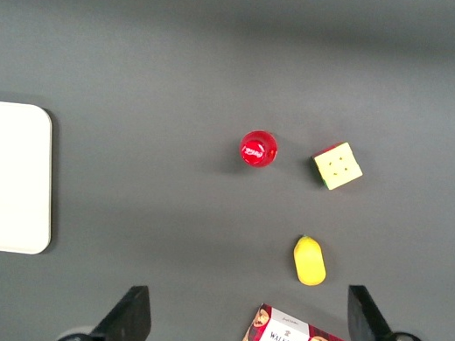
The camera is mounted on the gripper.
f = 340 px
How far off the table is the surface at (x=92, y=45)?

It's 0.000 m up.

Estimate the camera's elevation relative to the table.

It's 0.551 m up.

